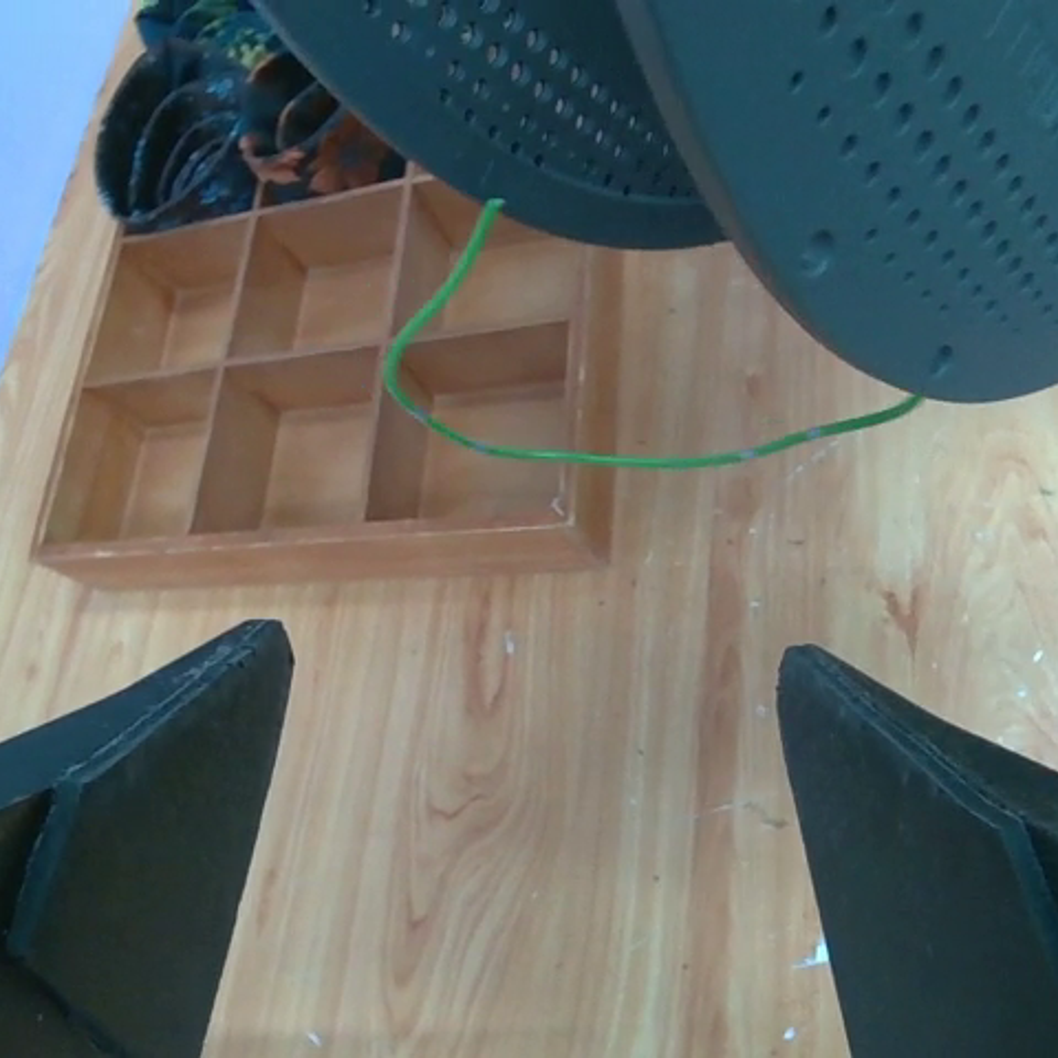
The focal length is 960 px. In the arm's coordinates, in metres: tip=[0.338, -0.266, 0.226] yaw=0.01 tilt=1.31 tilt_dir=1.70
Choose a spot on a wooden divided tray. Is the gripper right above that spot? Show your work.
Wooden divided tray: at (250, 472)
Spot straight below the gripper: (772, 821)
Error right in the image ≈ -0.221 m
Error up in the image ≈ 0.158 m
Image right, in the arm's axes = (cos(yaw), sin(yaw)) = (cos(0.01), sin(0.01)) = (1.000, 0.010)
Image up, in the arm's axes = (-sin(yaw), cos(yaw)) = (-0.010, 1.000)
Move = error right × image right + error up × image up = -0.221 × (1.000, 0.010) + 0.158 × (-0.010, 1.000) = (-0.223, 0.156) m
New position = tip + move = (0.338, -0.266) + (-0.223, 0.156) = (0.115, -0.110) m
Distance to move = √((-0.223)² + 0.156²) = 0.272 m
Lined up (within 0.02 m)? 0.272 ≥ 0.02, so no
